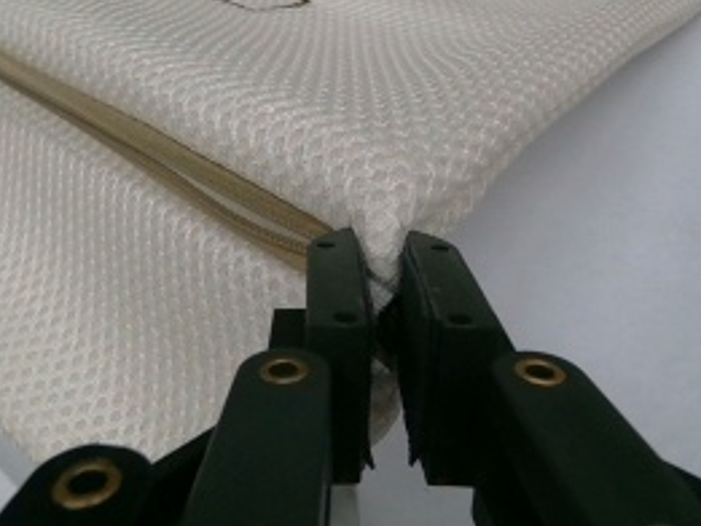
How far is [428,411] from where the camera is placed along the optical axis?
79 mm

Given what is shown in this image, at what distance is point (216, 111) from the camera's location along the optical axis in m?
0.15

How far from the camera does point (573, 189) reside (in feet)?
0.61

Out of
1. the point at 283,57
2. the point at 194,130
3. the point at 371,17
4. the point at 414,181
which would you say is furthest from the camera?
the point at 371,17

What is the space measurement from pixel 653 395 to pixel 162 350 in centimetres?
12.2

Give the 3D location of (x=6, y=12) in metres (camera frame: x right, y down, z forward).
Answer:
(-0.116, -0.085, 0.189)

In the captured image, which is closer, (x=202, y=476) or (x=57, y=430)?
(x=202, y=476)

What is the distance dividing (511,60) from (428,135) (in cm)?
5.9

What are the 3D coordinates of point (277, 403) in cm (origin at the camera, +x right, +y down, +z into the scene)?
(-0.8, 1.6, 6.5)

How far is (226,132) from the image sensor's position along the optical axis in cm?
14.6

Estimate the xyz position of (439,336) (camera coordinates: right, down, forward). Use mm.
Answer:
(11, 10, 77)

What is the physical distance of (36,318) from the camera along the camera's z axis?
150 millimetres

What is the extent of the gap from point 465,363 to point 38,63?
0.17 metres

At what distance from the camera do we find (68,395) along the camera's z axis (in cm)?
13.1

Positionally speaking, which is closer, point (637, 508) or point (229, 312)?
point (637, 508)

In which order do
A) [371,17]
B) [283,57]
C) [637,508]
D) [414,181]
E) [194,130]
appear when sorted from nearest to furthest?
[637,508] < [414,181] < [194,130] < [283,57] < [371,17]

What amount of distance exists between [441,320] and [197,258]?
0.09 metres

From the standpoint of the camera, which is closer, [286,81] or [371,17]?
[286,81]

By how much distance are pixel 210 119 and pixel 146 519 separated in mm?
113

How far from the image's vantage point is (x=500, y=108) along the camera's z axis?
6.16 inches

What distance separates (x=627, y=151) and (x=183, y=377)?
0.513 ft

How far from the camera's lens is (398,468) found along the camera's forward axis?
0.14 metres

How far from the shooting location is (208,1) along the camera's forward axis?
231mm
